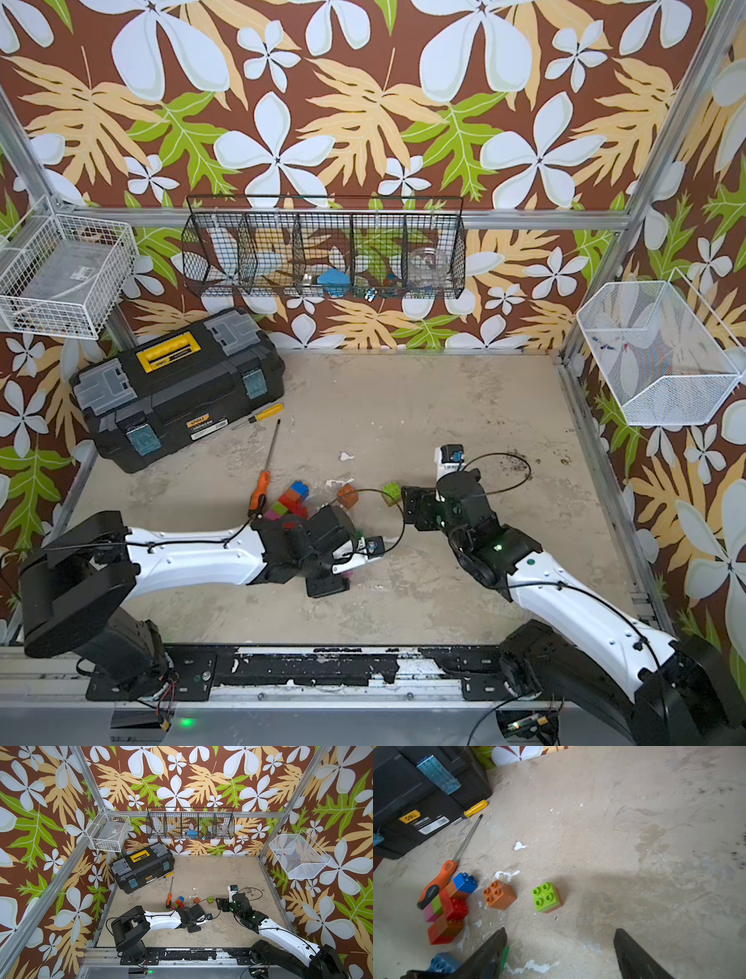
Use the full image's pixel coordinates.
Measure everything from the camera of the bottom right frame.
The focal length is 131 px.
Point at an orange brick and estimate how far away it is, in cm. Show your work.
Position in the image: (498, 894)
Edges: (489, 885), (508, 906)
Apparent size = sqrt((508 - 489)^2 + (906 - 885)^2) = 28 px
Actual size: about 4.9 cm
Distance = focal length * actual size / apparent size = 131 * 4.9 / 28 = 22.9 cm
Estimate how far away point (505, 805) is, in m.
0.38
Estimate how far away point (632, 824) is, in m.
0.24
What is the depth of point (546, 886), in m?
0.19
